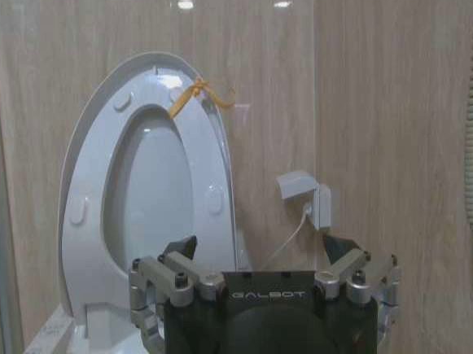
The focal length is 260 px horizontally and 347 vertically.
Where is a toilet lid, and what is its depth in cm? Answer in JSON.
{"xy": [146, 175], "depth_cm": 63.4}
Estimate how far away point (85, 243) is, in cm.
55.3
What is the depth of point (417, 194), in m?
0.435
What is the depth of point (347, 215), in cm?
70.1
